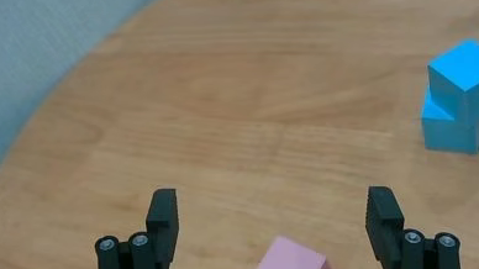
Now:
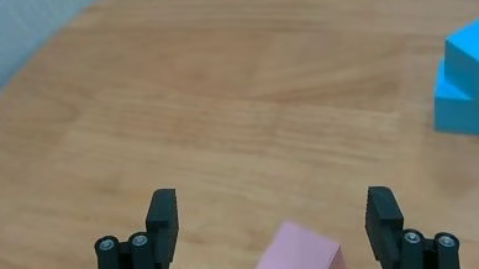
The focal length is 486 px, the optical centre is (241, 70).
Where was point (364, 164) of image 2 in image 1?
[358, 182]
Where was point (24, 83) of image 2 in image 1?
[53, 107]
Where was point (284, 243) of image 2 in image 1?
[276, 256]
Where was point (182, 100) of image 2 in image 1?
[194, 122]
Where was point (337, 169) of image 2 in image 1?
[333, 186]
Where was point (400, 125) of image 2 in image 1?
[394, 144]
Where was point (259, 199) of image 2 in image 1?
[261, 215]
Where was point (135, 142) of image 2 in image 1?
[151, 162]
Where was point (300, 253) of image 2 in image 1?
[290, 265]
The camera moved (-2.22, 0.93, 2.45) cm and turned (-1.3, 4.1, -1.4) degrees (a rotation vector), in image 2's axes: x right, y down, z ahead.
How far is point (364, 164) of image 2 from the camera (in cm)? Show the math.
In image 1: (358, 182)
Lens distortion: small
Without the rotation = (358, 182) rotated by (1.3, -4.1, 1.4) degrees = (319, 171)
Disparity in x = 319 - 364 = -45 px
Pixels from centre = 319 - 241 = 78 px
Depth = (focal length * move right - pixels from centre * move ahead) / disparity = (486 * (-2.22) - 78 * 2.45) / (-45) = (-1078.92 - 191.1) / (-45) = -1270.02 / (-45) = 28.2 cm
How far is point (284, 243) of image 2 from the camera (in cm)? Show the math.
In image 1: (276, 256)
Lens distortion: small
Without the rotation = (276, 256) rotated by (1.3, -4.1, 1.4) degrees = (237, 243)
Disparity in x = 237 - 284 = -47 px
Pixels from centre = 237 - 241 = -4 px
Depth = (focal length * move right - pixels from centre * move ahead) / disparity = (486 * (-2.22) - (-4) * 2.45) / (-47) = (-1078.92 - (-9.8)) / (-47) = -1069.12 / (-47) = 22.7 cm
